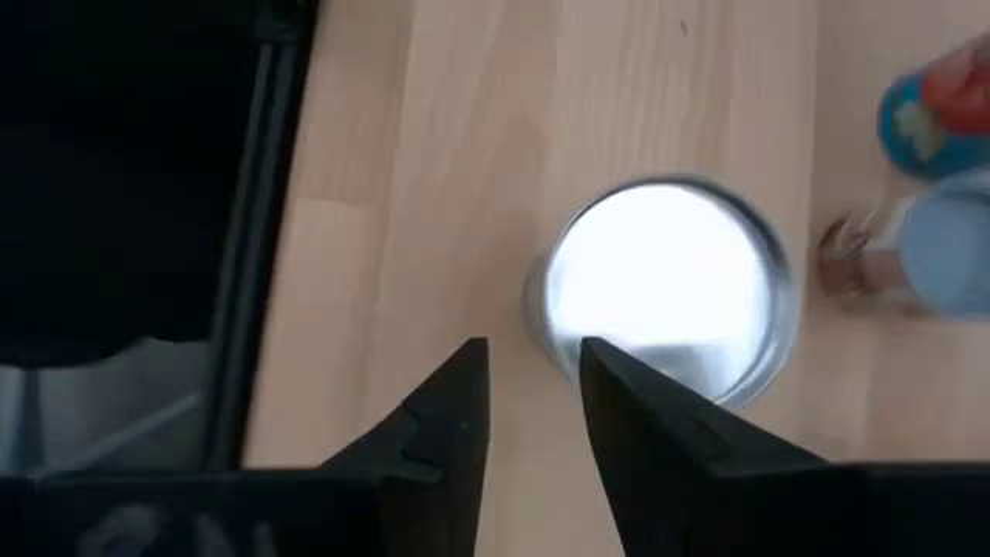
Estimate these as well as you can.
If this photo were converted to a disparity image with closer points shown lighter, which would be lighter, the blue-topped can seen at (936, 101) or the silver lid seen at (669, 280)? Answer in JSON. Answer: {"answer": "the silver lid"}
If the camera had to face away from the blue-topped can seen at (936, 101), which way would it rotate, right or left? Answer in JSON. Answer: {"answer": "left"}
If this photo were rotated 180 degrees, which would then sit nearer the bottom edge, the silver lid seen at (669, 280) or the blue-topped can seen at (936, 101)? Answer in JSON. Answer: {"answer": "the blue-topped can"}
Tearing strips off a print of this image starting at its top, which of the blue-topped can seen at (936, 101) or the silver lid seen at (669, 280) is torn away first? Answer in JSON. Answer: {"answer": "the blue-topped can"}
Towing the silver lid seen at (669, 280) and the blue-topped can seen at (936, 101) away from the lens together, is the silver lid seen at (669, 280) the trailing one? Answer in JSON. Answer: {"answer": "yes"}
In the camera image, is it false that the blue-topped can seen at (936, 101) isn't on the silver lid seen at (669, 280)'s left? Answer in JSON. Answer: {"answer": "no"}
